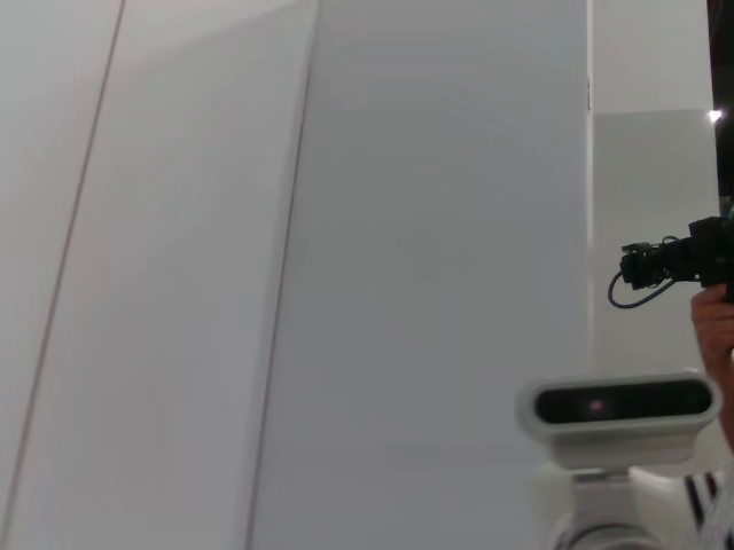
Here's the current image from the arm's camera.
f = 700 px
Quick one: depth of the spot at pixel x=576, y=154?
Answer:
approximately 0.903 m
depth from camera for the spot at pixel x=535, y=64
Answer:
approximately 0.955 m
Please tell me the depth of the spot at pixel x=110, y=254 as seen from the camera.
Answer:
approximately 0.618 m
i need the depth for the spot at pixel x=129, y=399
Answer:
approximately 0.636 m
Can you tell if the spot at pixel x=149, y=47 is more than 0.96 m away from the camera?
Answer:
no
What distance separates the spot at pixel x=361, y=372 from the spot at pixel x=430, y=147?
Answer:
approximately 0.320 m
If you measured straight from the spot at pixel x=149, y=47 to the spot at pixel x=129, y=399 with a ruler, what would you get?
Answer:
approximately 0.334 m
